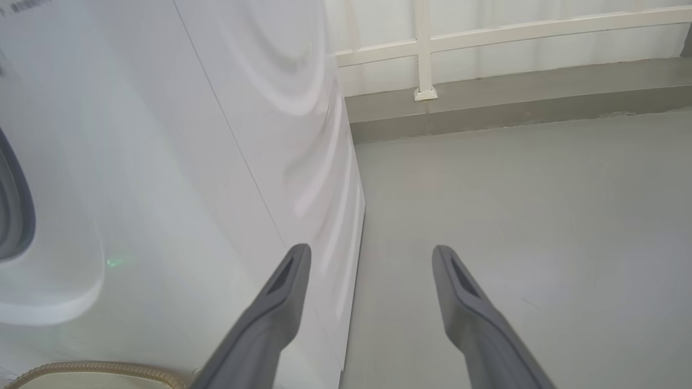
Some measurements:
- If you measured straight from the white railing located at (425, 40) to the surface at (515, 66) with a ruler, what would you get?
[A] 23.3 cm [B] 95.3 cm [C] 59.6 cm [D] 37.2 cm
- D
- How distant is the surface at (366, 302) from the surface at (329, 349)?
[A] 23.6 cm [B] 16.0 cm [C] 34.9 cm [D] 10.8 cm
- B
- What distance separates the surface at (366, 302) from the camera?
[A] 244.2 cm [B] 51.4 cm [C] 112.0 cm [D] 23.5 cm
- B
- Is the white railing located at (425, 40) at a shallower depth than the surface at (684, 234)?
[A] No [B] Yes
- A
- Please tell me the depth of the surface at (251, 251) as seen from the camera.
[A] 10.3 cm [B] 22.4 cm [C] 48.7 cm [D] 4.7 cm
- B
